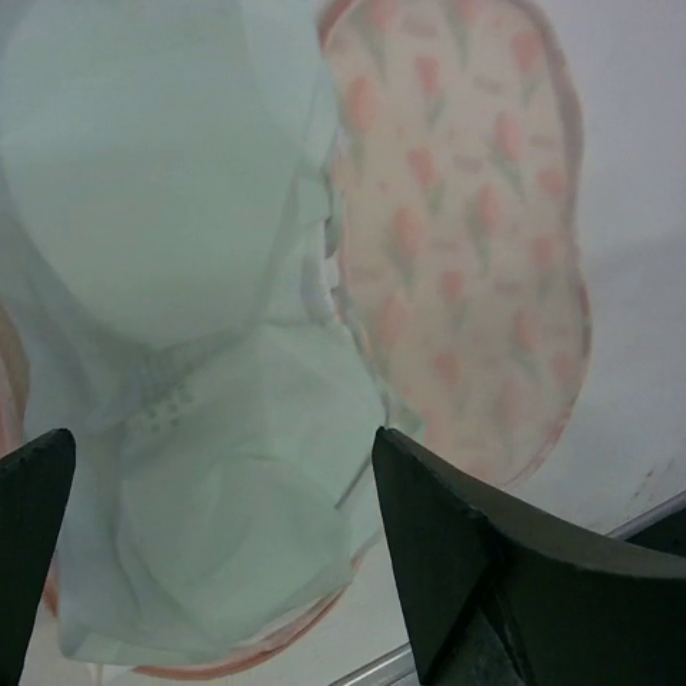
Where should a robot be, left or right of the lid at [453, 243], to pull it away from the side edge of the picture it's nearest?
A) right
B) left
B

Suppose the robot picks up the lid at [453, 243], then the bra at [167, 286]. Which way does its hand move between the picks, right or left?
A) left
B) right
A

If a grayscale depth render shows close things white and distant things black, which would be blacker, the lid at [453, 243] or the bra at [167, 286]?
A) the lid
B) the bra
A

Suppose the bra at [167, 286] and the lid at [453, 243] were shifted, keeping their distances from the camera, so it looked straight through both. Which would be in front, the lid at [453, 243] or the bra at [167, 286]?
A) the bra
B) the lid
A

